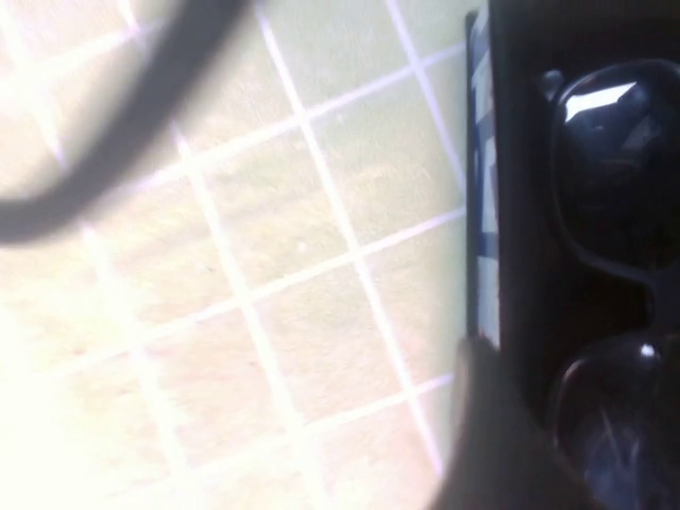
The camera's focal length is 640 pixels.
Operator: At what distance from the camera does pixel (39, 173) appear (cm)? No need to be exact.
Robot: 23 centimetres.
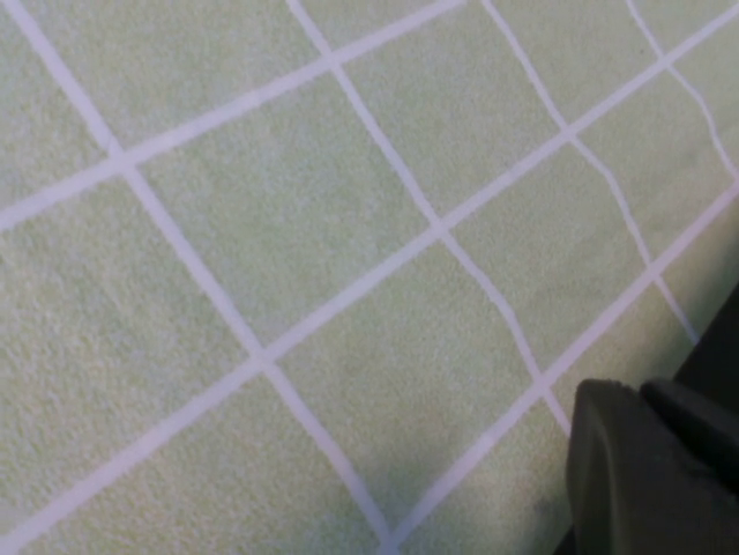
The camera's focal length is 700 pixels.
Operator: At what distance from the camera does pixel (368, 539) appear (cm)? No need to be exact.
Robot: 12 centimetres.
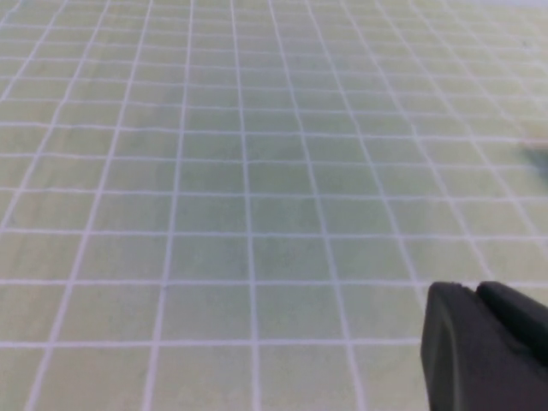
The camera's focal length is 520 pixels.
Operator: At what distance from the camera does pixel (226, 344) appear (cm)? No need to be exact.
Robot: 27 centimetres.
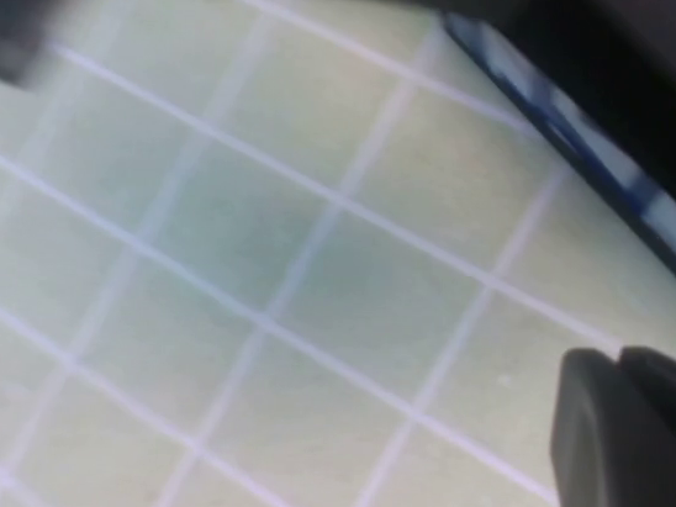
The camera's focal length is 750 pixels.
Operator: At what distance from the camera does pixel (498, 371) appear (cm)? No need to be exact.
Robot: 19 centimetres.
